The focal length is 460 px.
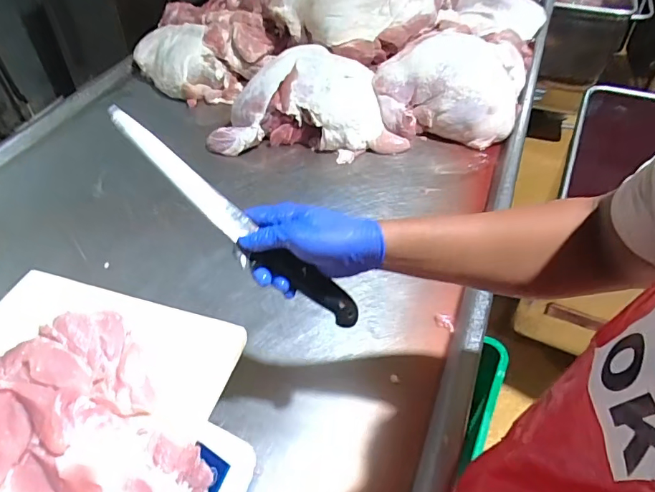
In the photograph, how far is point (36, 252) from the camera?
2.772ft

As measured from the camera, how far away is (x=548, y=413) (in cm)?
33.2

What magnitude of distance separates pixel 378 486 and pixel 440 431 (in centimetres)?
10.4

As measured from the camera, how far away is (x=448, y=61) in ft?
3.394

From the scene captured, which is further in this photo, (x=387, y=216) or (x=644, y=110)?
(x=644, y=110)

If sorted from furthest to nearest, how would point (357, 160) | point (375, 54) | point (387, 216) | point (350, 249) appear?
1. point (375, 54)
2. point (357, 160)
3. point (387, 216)
4. point (350, 249)

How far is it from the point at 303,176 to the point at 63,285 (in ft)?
1.885

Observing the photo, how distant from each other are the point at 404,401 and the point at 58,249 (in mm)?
679

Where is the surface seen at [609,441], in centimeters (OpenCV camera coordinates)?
(15.2, 10.6, 25.4)

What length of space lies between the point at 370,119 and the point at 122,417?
80.8 centimetres

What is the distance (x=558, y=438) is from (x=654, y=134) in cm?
153.7

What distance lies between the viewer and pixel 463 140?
1.035 m

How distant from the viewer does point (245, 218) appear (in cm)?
45.8

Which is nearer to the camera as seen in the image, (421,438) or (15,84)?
(421,438)

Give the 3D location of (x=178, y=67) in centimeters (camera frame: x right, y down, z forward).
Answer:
(-36.7, -43.9, 112.9)

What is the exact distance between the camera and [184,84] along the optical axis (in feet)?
3.777

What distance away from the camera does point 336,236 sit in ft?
1.387

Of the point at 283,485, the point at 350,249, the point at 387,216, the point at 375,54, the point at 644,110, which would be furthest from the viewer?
the point at 644,110

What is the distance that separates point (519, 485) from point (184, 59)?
1104 millimetres

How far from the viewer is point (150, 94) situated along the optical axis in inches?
48.95

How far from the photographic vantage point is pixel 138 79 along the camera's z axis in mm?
1291

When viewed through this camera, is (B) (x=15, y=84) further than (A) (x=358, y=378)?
Yes

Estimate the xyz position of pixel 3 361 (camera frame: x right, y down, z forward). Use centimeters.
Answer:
(-31.2, 11.1, 43.6)
